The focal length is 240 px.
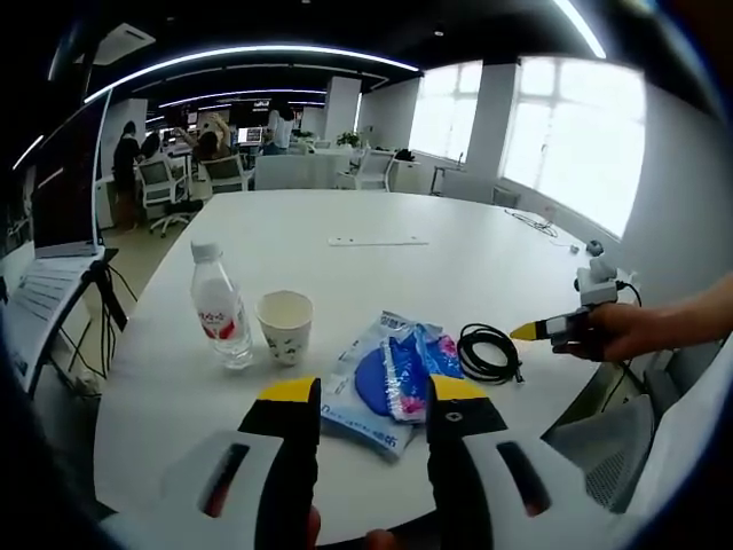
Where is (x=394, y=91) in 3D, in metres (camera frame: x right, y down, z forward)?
(0.491, -4.297, 4.515)

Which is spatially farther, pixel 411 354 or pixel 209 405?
pixel 411 354

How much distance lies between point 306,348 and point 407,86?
5.69 metres

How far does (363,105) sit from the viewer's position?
19.278 ft

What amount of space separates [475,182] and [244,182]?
6.928 ft

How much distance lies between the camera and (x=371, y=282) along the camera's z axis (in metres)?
0.48

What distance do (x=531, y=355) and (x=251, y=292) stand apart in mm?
521

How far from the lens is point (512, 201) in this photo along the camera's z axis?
7.804 ft

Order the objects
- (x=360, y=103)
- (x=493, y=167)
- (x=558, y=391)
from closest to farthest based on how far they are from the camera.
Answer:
1. (x=558, y=391)
2. (x=493, y=167)
3. (x=360, y=103)

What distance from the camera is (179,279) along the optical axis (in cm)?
38.3

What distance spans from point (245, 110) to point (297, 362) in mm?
3529

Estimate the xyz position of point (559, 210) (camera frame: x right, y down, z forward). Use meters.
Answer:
(1.955, -0.664, 1.931)

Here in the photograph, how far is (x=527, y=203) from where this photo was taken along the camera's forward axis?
2308 millimetres

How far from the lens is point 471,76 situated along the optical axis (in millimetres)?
2576

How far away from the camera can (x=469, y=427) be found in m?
0.07

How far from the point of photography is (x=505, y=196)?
231.5 cm

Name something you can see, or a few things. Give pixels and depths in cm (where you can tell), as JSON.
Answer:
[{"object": "blue packet", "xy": [391, 380], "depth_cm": 27.3}, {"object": "thin strip", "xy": [377, 241], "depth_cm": 65.7}, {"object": "table", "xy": [378, 217], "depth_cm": 83.7}, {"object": "cable coil", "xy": [489, 350]}]
